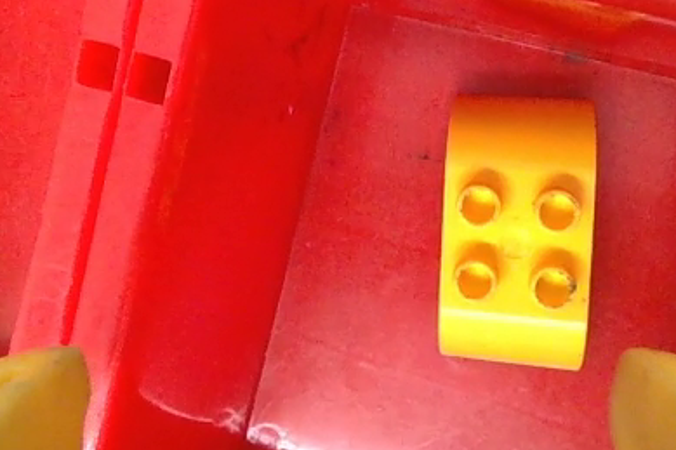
fingers to the orange lego seen at <520, 162> forward along the tool axis (cm) = 6
camera range to the red tray seen at <226, 228> (cm) = 13
the red tray seen at <226, 228> left/right of gripper = left
required lateral move for the orange lego seen at <520, 162> = right
